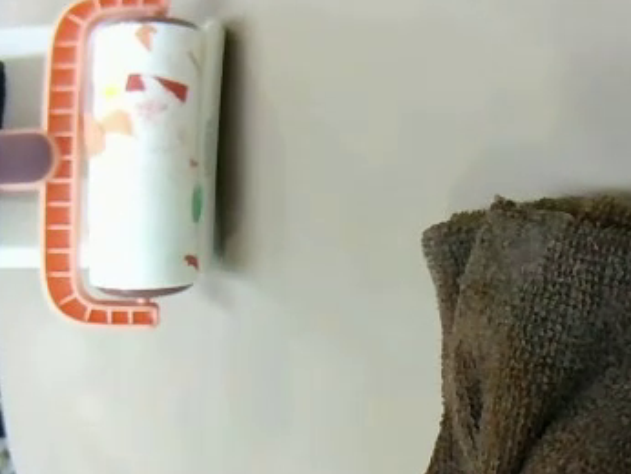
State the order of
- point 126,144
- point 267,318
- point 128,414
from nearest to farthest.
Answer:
point 126,144 → point 267,318 → point 128,414

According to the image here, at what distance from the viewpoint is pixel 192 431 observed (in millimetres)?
322

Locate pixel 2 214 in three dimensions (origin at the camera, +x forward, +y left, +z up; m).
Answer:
(0.248, 0.125, 0.012)

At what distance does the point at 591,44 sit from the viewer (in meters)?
0.15

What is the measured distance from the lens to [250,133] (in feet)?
0.86

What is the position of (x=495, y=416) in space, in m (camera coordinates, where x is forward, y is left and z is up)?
(0.124, -0.035, -0.035)

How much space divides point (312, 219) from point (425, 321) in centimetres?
6.0

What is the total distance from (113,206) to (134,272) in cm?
2.5

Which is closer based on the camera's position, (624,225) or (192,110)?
(624,225)

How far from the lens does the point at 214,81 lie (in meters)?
0.26

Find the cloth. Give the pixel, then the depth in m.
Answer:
[617,354], 0.115 m

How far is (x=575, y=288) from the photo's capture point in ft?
0.40

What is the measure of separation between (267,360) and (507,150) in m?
0.14

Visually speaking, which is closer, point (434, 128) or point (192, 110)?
point (434, 128)

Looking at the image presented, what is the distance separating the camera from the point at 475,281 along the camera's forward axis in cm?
14.1

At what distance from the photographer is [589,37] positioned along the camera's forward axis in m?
0.15

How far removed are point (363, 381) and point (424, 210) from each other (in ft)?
0.21

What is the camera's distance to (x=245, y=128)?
0.27m
